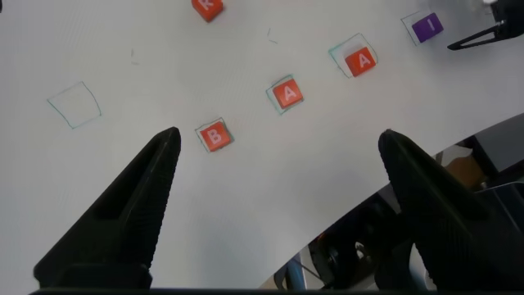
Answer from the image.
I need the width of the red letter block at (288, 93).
~3.3 cm
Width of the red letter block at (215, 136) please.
~3.0 cm
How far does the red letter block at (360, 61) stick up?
~1.5 cm
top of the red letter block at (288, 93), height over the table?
~1.5 cm
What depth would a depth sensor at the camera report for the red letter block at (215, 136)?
~34.1 cm
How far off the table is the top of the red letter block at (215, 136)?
~1.6 cm
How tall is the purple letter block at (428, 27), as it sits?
~1.6 cm
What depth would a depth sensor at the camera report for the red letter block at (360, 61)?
~36.4 cm
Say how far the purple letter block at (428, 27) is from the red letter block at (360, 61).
~11.6 cm
